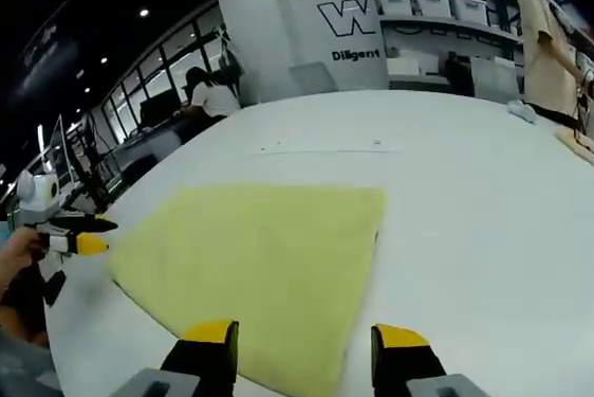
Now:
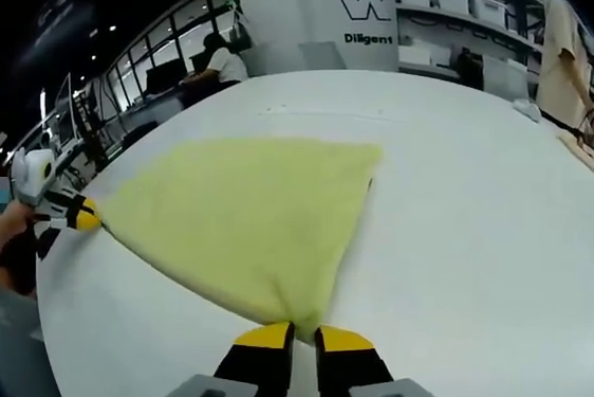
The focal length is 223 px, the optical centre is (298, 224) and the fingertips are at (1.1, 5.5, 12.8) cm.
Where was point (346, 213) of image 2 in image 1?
[354, 275]
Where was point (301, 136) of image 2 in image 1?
[300, 181]
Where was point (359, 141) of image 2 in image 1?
[361, 182]
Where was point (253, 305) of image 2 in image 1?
[267, 373]
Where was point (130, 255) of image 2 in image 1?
[142, 316]
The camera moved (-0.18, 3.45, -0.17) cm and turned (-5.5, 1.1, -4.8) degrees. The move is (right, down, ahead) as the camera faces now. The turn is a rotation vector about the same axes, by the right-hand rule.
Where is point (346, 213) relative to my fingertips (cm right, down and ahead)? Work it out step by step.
Same point in image 1: (354, 275)
Lens distortion: small
Without the rotation = (354, 275) rotated by (5.5, -1.1, 4.8) degrees = (345, 257)
Parallax in y = 257 - 213 = 44 px
Pixels from centre = 257 - 224 = 33 px
Depth = (focal length * move down - pixels from centre * move ahead) / parallax = (223 * 3.45 - 33 * (-0.17)) / 44 = (769.35 - (-5.61)) / 44 = 774.96 / 44 = 17.6 cm
Right of the camera = (x - centre x) * depth / focal length = (346 - 298) * 17.6 / 223 = 3.8 cm
Down from the camera = (y - centre y) * depth / focal length = (213 - 224) * 17.6 / 223 = -0.9 cm
Offset = (right, down, depth) - fingertips = (3.8, -0.9, 17.6) - (1.1, 5.5, 12.8) = (2.7, -6.4, 4.8) cm
If I closed now, would that point be between the fingertips? no
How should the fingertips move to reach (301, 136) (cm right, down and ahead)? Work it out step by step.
Same point in image 1: (300, 181)
Lens distortion: too large to triangulate
Depth ~ 30.4 cm
Right of the camera ~ 0.4 cm
Down from the camera ~ -12.7 cm
Offset = (right, down, depth) - fingertips = (0.4, -12.7, 30.4) - (1.1, 5.5, 12.8) = (-0.7, -18.2, 17.6) cm
If I closed now, would that point be between the fingertips? no
